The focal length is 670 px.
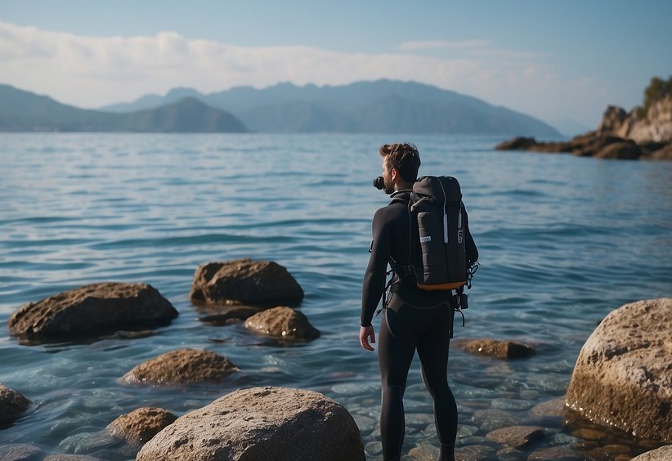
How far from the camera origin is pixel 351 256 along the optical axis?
65.0 feet

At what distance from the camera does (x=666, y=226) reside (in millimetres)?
25611

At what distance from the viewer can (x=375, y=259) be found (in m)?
4.90

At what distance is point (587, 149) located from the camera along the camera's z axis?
7753 cm

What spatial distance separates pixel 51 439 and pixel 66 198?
97.3 feet

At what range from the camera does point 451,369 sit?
32.3 feet

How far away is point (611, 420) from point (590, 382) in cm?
51

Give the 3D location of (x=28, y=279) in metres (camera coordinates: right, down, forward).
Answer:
(-7.75, 1.22, 16.41)

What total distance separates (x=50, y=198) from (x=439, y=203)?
33586mm

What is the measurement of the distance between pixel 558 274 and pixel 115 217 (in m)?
18.3

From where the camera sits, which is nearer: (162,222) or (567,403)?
(567,403)

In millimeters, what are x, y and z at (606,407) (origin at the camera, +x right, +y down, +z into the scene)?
(3161, 2079, 7910)

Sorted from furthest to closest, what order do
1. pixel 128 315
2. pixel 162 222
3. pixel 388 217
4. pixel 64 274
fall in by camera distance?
1. pixel 162 222
2. pixel 64 274
3. pixel 128 315
4. pixel 388 217

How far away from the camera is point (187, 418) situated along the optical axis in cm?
633

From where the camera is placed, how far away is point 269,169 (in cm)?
5966

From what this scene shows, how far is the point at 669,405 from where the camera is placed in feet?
24.4

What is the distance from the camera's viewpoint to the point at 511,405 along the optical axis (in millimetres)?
8576

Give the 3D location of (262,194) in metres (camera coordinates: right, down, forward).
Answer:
(-4.08, -1.96, 36.98)

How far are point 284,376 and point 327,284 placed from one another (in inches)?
258

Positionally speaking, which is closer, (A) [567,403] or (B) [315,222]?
(A) [567,403]

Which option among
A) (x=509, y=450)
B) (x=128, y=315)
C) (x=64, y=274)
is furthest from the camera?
(x=64, y=274)

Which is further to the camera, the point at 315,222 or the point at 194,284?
the point at 315,222

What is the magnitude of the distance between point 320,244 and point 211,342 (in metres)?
10.6
